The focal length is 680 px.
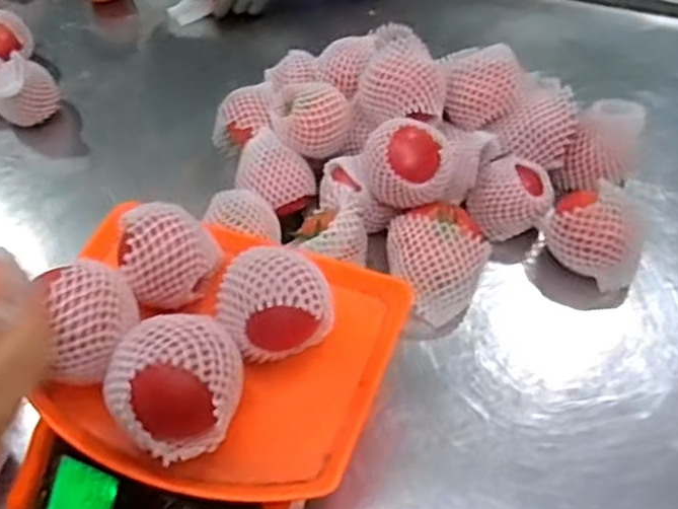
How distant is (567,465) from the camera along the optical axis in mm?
598

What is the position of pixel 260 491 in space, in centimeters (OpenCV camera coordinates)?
(-5.5, 16.4, 46.9)

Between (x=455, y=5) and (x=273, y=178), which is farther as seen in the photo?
(x=455, y=5)

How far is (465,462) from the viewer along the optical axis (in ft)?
1.962

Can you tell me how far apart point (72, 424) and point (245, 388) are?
0.132 m

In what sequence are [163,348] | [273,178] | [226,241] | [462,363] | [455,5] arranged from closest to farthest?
1. [163,348]
2. [226,241]
3. [462,363]
4. [273,178]
5. [455,5]

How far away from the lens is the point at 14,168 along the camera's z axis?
83.8 centimetres

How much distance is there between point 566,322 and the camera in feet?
2.226

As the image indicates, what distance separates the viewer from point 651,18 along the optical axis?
939 mm

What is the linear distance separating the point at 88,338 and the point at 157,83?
0.526 meters

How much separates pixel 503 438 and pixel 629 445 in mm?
106

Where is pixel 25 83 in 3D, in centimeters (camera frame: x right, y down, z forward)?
(-40.5, -22.1, 84.8)

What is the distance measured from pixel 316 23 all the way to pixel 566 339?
60.0 centimetres

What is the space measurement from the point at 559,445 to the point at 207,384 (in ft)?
1.082

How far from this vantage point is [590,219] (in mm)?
665

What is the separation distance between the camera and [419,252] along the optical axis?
652 millimetres

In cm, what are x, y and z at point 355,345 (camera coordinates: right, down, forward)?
(1.2, 7.0, 52.7)

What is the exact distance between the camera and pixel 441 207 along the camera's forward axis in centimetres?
68.3

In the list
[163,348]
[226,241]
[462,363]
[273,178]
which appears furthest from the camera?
[273,178]

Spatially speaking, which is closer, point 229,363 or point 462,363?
point 229,363

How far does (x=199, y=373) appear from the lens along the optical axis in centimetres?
44.7

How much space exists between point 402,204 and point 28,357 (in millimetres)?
400

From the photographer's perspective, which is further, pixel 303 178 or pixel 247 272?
pixel 303 178
